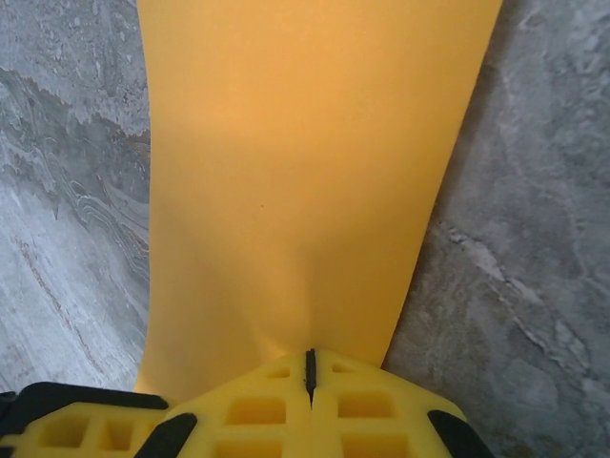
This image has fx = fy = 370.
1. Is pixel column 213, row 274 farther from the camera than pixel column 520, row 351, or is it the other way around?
pixel column 213, row 274
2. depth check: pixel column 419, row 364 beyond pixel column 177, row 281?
no
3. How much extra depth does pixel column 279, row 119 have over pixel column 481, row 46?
0.027 meters
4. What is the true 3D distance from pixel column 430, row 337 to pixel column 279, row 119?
0.056 meters
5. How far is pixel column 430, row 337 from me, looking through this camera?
0.074 meters
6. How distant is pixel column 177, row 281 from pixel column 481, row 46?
0.112 meters
